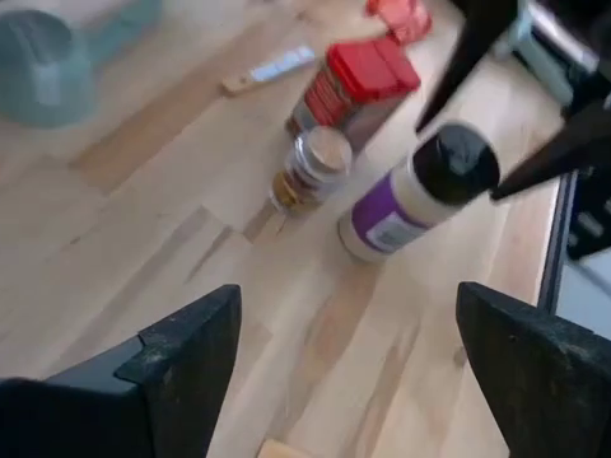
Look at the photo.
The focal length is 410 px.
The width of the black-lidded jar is 4.3 centimeters.
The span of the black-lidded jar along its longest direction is 11.5 centimeters.
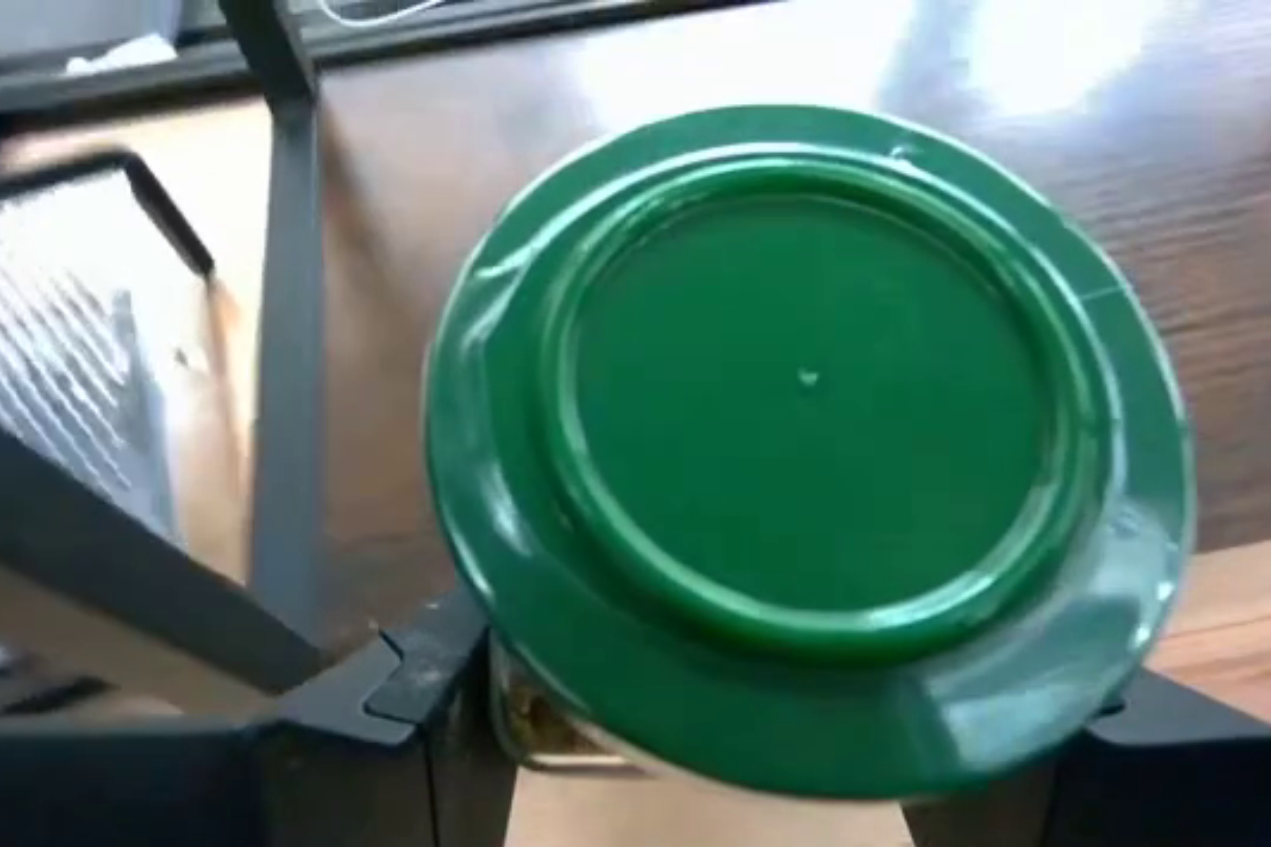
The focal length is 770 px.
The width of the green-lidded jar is 6.3 centimeters.
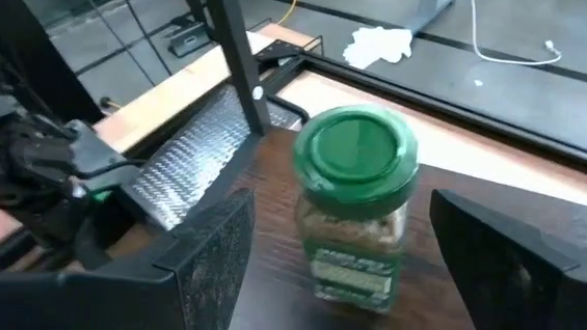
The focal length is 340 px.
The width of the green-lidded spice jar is 4.1 centimeters.
